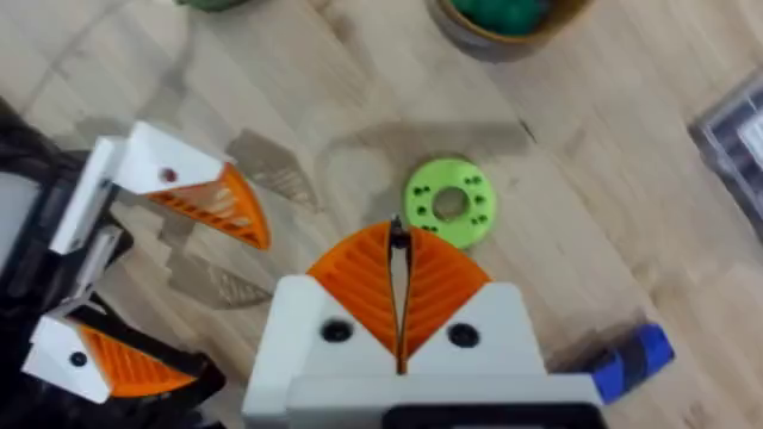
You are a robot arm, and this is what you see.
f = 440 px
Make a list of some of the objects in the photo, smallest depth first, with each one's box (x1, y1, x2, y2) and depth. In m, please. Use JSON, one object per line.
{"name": "clear plastic box", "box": [689, 72, 763, 240], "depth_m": 0.397}
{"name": "green round disc", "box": [404, 158, 497, 249], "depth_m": 0.435}
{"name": "blue plastic object", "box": [583, 323, 675, 404], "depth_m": 0.440}

